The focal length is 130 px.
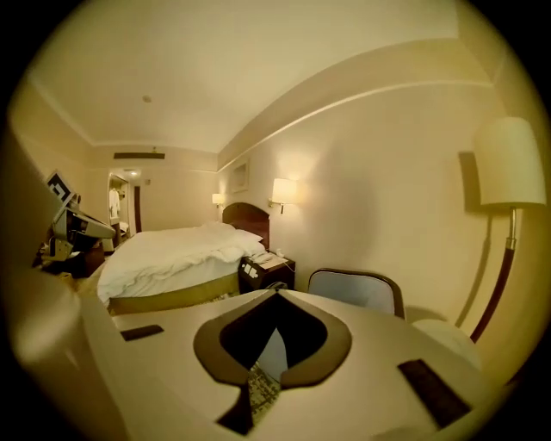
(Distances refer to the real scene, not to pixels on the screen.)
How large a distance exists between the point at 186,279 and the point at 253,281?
0.700 metres

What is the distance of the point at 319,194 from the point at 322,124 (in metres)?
0.691

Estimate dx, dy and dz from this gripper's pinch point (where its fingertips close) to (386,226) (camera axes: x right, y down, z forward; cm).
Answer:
(76.3, -1.2, 63.7)

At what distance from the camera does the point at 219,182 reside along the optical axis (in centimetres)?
291.0

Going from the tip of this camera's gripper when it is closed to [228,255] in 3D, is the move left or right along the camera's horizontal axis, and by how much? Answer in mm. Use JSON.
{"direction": "left", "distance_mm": 543}

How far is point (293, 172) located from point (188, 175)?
2644 mm

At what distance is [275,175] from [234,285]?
1.466 metres

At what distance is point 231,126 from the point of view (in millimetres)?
1992

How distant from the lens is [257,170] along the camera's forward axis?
1814mm

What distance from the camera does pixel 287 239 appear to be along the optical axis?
4.749ft

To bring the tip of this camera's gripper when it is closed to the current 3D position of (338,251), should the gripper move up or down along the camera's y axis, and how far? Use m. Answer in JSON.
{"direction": "down", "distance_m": 0.200}

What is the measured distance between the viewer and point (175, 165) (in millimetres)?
2371

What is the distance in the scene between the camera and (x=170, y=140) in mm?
2061

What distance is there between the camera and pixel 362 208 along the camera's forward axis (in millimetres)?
865

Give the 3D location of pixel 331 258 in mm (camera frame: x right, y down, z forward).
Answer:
(473, 332, 1064)

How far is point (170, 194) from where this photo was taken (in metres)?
2.399

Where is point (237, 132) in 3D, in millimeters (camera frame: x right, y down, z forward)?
(-798, -1744, 2193)

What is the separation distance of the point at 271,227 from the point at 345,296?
3.693ft

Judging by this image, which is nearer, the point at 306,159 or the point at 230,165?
the point at 306,159

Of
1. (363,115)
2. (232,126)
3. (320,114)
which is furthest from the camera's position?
(232,126)

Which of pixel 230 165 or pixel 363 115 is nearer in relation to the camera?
pixel 363 115

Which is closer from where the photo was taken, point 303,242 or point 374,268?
point 374,268

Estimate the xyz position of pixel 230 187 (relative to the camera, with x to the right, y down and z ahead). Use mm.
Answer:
(-969, -686, 2507)

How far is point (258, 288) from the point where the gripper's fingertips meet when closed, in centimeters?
120.2

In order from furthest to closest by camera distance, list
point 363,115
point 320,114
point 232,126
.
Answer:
point 232,126 → point 320,114 → point 363,115

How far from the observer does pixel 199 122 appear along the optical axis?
1766 mm

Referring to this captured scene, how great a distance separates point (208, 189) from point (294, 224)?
2.596 metres
